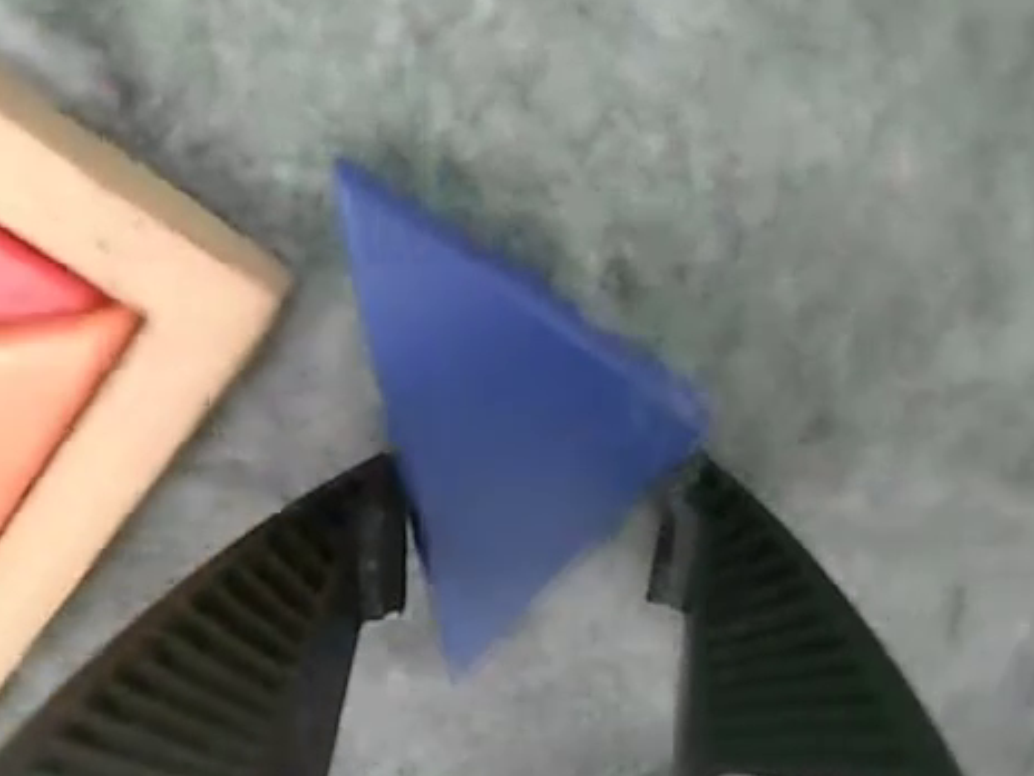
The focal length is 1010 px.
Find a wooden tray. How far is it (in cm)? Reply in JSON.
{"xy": [88, 270], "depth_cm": 10.0}
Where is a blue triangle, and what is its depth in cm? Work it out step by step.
Position in the image: (504, 389)
Endpoints: (383, 420), (637, 352)
Apparent size = sqrt((637 - 383)**2 + (420 - 352)**2) = 263 px
True size ~ 2.8 cm
Distance = focal length * true size / apparent size = 1010 * 2.8 / 263 = 10.8 cm
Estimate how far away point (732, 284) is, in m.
0.107
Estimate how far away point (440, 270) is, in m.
0.102
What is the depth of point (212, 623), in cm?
9.5
